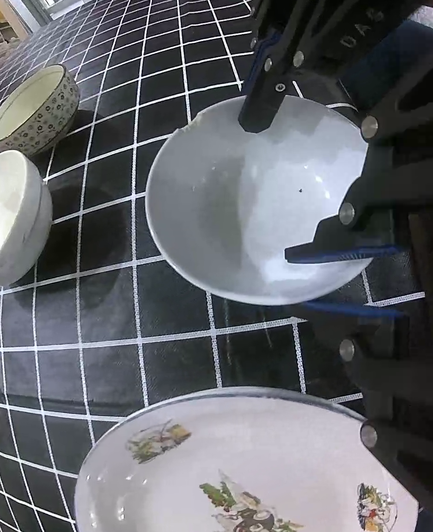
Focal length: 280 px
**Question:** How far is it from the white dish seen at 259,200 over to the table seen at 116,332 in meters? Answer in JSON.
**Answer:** {"result_m": 0.122}

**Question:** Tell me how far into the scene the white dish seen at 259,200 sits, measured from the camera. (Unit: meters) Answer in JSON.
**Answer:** {"result_m": 0.158}

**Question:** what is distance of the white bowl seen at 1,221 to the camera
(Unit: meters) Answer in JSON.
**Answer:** {"result_m": 0.198}

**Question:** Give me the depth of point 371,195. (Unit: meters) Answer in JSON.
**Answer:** {"result_m": 0.066}

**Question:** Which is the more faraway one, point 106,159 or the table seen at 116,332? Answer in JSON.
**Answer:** {"result": "point 106,159"}

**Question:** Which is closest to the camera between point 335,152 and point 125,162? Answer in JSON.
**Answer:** {"result": "point 335,152"}

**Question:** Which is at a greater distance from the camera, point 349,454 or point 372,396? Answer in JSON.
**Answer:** {"result": "point 349,454"}

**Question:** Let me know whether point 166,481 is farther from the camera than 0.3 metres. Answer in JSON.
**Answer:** {"result": false}

